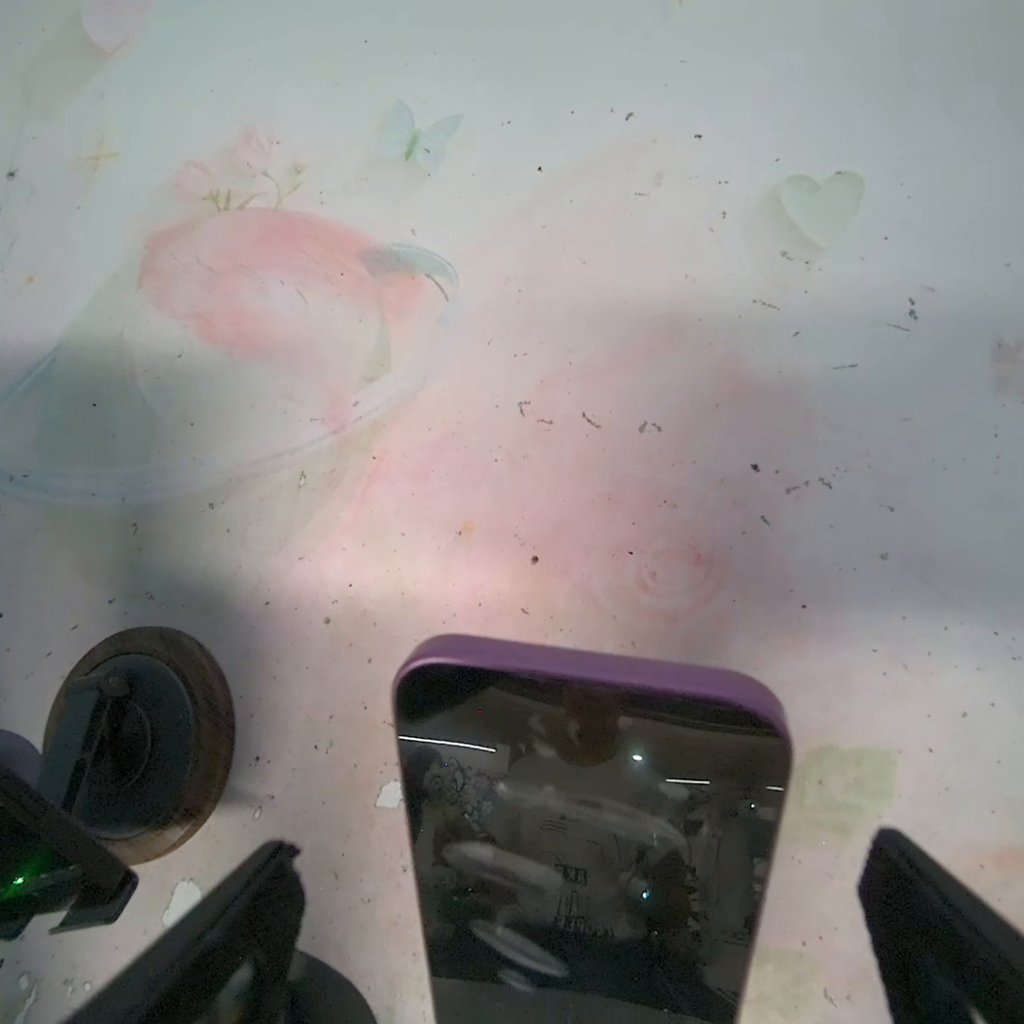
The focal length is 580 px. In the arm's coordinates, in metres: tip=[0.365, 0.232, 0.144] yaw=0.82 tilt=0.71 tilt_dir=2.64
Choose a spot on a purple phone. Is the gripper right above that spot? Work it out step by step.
Purple phone: pixel (591, 843)
Spot straight below the gripper: (574, 851)
Gap right in the image ~ 0.003 m
Gap up in the image ~ 0.001 m
Image right, in the arm's axes = (cos(yaw), sin(yaw)) = (cos(0.82), sin(0.82)) = (0.682, 0.731)
Image up, in the arm's axes = (-sin(yaw), cos(yaw)) = (-0.731, 0.682)
Move = gap right * image right + gap up * image up = 0.003 * (0.682, 0.731) + 0.001 * (-0.731, 0.682) = (0.001, 0.003) m
Target = tip + move = (0.365, 0.232) + (0.001, 0.003) = (0.366, 0.235) m
Length of the move = sqrt(0.001**2 + 0.003**2) = 0.003 m
Lined up (within 0.02 m)? 0.003 < 0.02, so yes
